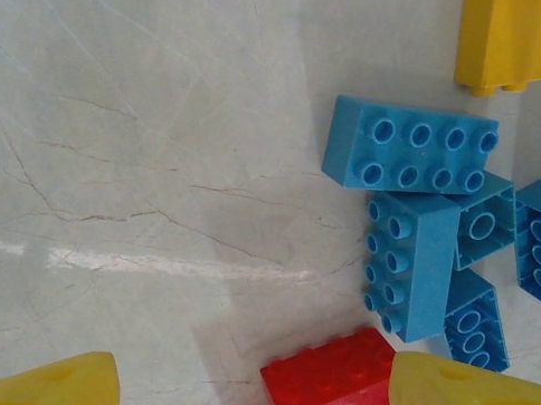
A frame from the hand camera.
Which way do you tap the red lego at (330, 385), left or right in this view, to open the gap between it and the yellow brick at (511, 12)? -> left
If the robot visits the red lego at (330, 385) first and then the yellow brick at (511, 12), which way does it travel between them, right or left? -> right
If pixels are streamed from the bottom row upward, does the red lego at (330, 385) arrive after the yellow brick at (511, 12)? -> no
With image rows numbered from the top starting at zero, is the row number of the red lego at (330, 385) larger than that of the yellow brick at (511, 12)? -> yes
